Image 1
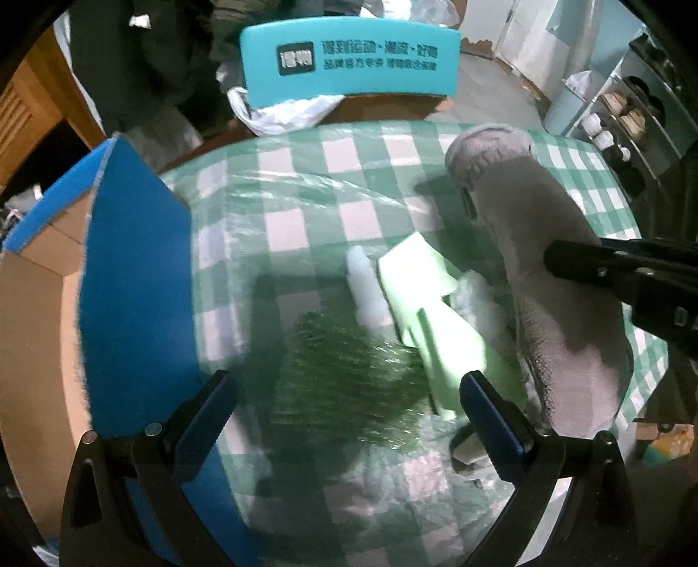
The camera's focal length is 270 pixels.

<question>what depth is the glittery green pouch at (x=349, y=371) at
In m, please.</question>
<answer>0.173 m</answer>
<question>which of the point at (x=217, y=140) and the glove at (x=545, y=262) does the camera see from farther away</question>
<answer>the point at (x=217, y=140)</answer>
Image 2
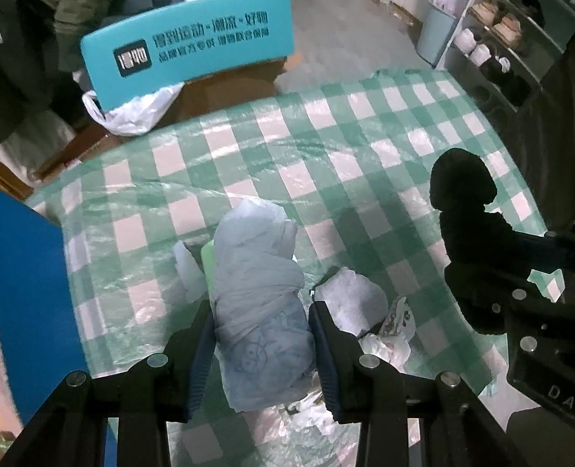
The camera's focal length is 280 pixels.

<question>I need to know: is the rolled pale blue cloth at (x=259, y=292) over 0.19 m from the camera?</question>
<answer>no</answer>
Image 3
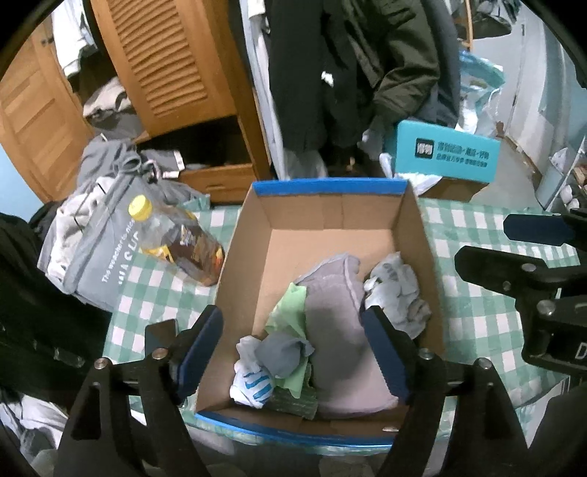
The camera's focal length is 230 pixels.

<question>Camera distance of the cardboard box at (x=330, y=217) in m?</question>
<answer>0.350 m</answer>
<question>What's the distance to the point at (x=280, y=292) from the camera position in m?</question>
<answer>0.334 m</answer>
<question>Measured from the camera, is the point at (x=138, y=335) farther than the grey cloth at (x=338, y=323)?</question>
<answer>yes</answer>
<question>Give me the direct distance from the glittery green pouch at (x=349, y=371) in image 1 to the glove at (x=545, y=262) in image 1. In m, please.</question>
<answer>0.137 m</answer>
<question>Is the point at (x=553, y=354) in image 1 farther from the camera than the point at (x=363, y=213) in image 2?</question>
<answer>no</answer>
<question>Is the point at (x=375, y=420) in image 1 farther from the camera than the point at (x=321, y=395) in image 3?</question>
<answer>no</answer>
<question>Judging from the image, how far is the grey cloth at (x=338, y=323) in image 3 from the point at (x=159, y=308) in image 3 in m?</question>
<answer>0.320 m</answer>
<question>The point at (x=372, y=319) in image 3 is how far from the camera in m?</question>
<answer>0.102 m</answer>
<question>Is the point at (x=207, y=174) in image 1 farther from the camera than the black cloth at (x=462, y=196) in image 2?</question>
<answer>yes</answer>
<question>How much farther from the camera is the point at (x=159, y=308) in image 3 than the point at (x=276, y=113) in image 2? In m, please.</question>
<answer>0.057 m</answer>
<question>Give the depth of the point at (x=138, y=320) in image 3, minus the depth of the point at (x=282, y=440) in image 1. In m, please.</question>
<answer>0.183 m</answer>
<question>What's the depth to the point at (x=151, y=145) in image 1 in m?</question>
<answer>0.427 m</answer>
